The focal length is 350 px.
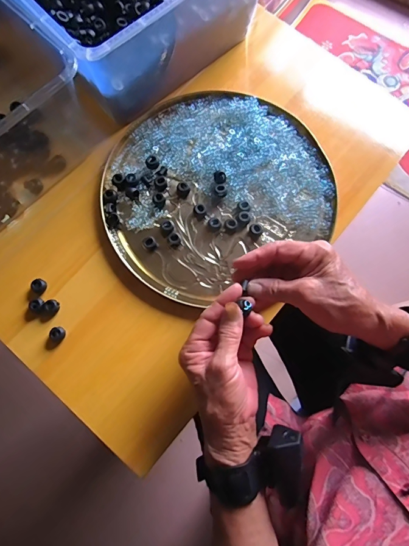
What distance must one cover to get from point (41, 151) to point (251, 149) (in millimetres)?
275

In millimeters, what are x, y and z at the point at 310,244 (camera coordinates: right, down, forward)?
(101, -27, 330)

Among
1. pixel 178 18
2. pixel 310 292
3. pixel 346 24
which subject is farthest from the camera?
pixel 346 24

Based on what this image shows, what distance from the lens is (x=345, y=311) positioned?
0.313 metres

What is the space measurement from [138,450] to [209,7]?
20.68 inches

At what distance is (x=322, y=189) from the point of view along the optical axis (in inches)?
17.76

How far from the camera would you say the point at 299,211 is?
17.54 inches

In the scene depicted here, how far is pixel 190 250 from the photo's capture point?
434 mm

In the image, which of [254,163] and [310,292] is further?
[254,163]

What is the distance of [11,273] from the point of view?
425 millimetres

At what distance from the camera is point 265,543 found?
323 millimetres

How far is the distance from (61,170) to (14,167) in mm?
57

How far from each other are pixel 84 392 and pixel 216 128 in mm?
373

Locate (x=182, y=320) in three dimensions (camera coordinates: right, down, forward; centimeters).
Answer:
(-2.7, 5.7, 41.5)

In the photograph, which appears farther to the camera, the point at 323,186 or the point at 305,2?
the point at 305,2

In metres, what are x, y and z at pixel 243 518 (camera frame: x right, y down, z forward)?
(0.036, 0.226, 0.317)

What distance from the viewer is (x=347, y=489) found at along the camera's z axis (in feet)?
1.068

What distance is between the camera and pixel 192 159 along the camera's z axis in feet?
1.497

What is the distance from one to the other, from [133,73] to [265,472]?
0.460 metres

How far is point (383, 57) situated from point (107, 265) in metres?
1.227

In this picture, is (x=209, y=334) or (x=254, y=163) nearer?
(x=209, y=334)

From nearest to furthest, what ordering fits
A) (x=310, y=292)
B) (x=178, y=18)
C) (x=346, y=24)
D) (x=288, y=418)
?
(x=310, y=292) → (x=178, y=18) → (x=288, y=418) → (x=346, y=24)

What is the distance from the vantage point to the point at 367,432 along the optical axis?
1.256ft
